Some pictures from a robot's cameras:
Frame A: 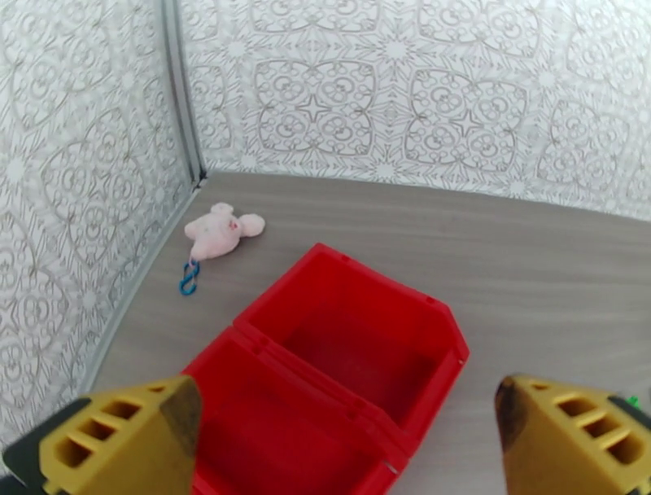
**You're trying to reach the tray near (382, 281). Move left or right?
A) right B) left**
A

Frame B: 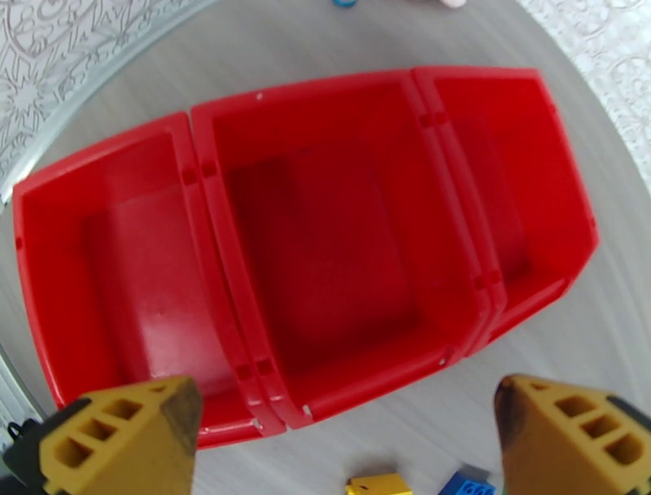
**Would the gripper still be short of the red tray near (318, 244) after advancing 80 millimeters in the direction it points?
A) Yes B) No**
A

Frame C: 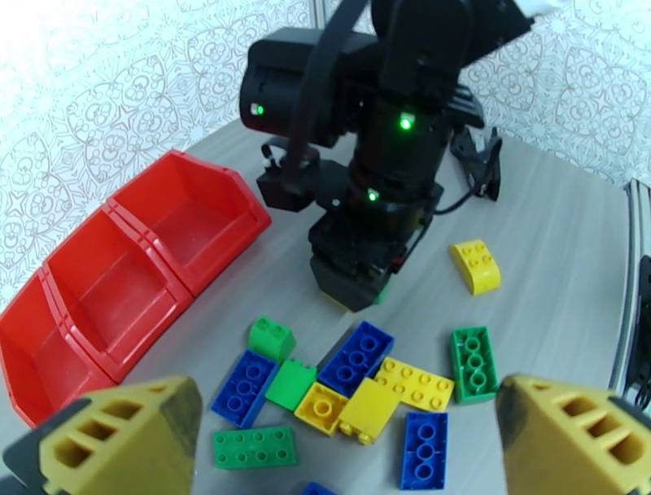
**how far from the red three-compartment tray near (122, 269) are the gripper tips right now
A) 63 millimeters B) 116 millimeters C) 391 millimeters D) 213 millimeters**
C

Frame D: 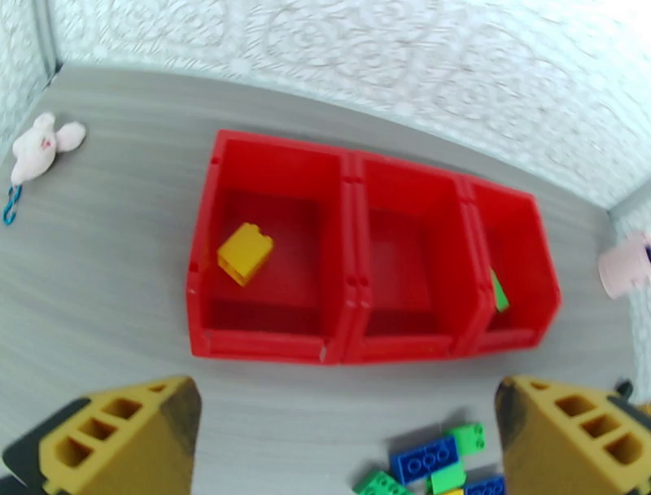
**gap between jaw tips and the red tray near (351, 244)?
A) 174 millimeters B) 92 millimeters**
A

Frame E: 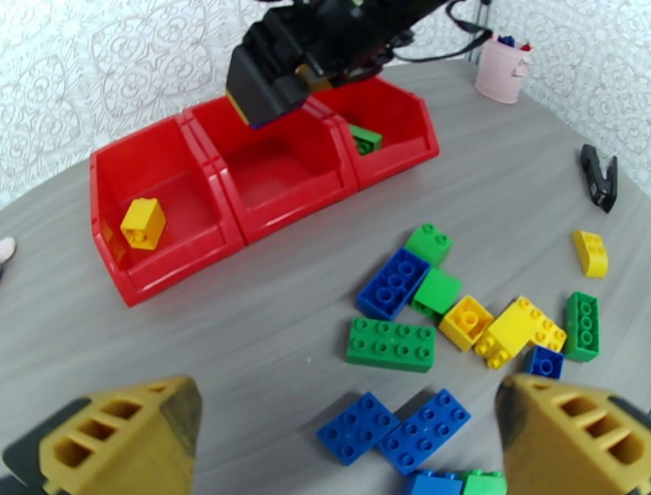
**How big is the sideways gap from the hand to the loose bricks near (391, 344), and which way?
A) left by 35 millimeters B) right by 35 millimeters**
B

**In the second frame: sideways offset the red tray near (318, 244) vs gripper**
left by 16 millimeters

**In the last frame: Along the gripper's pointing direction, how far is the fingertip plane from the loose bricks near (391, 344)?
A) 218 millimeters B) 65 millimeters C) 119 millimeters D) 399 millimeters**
C

